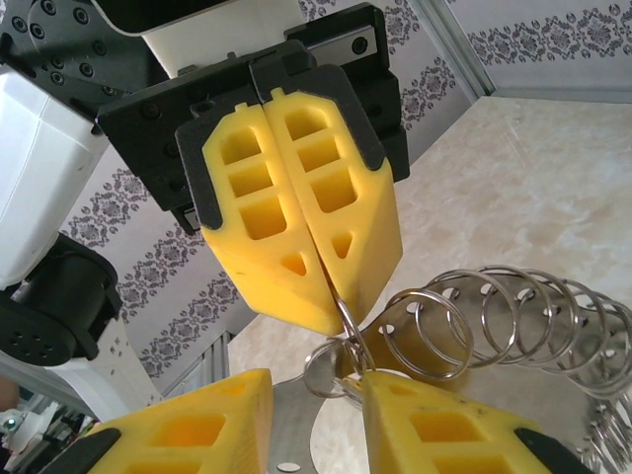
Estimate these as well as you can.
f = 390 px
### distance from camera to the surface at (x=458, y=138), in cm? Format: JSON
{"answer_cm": 70.1}

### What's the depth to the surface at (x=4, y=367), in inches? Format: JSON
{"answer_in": 25.0}

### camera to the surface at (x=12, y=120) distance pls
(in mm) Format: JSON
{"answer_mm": 217}

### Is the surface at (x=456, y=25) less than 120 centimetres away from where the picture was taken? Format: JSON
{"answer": true}

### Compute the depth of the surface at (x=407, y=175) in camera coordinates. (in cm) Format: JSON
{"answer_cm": 16.7}

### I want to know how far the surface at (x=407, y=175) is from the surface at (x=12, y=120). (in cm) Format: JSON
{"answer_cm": 22.0}

